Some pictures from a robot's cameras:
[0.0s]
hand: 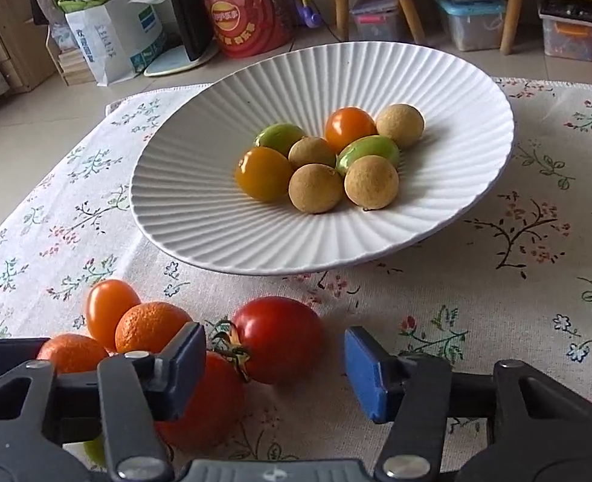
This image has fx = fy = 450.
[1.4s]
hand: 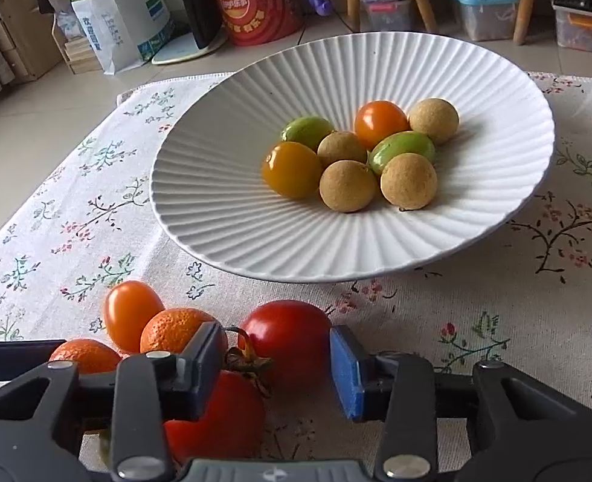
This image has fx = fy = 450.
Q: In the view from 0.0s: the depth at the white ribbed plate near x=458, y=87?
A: Measured from the camera, the white ribbed plate near x=458, y=87 is 9.4 inches away.
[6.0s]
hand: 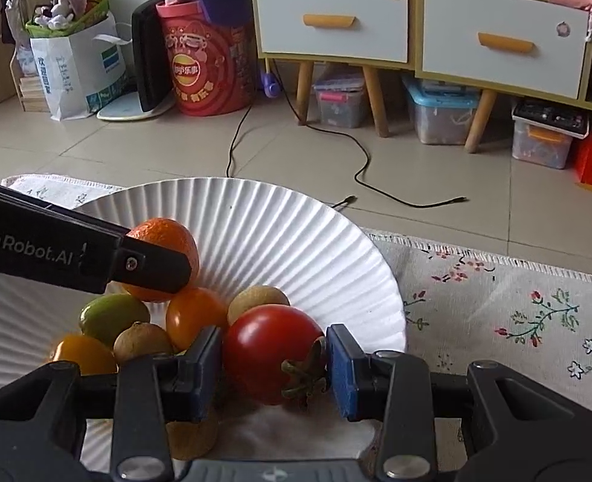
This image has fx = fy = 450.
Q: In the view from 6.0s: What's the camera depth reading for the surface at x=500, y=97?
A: The depth of the surface at x=500, y=97 is 37.0 inches.
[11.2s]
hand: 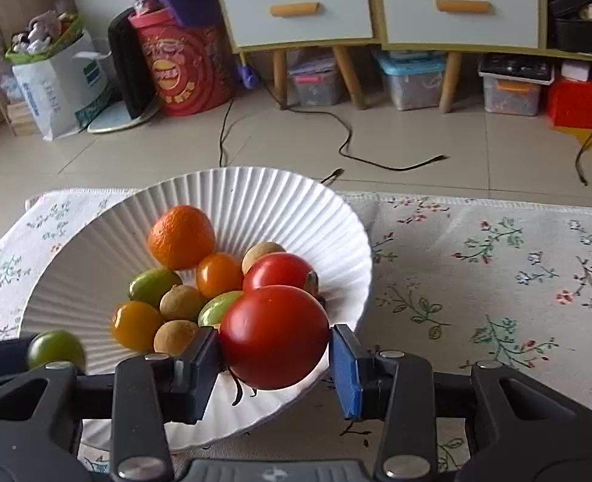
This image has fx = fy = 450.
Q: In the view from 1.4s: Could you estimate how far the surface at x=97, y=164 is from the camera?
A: Measured from the camera, the surface at x=97, y=164 is 13.5 inches away.
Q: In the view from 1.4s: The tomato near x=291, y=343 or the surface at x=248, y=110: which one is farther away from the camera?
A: For the tomato near x=291, y=343 versus the surface at x=248, y=110, the deeper object is the surface at x=248, y=110.
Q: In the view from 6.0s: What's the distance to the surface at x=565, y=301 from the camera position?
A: The depth of the surface at x=565, y=301 is 8.2 inches.
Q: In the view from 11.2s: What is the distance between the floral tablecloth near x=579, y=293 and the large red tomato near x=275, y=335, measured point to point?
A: distance from the floral tablecloth near x=579, y=293 to the large red tomato near x=275, y=335 is roughly 7.9 inches
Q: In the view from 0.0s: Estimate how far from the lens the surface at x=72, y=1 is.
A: Relative to the camera, the surface at x=72, y=1 sits at a depth of 48.0 inches.
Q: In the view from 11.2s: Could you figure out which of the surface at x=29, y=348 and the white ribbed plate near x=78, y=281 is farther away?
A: Comparing the white ribbed plate near x=78, y=281 and the surface at x=29, y=348, the more distant object is the white ribbed plate near x=78, y=281.
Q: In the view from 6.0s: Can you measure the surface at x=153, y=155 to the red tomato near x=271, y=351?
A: The Euclidean distance from the surface at x=153, y=155 to the red tomato near x=271, y=351 measures 42.0 inches.
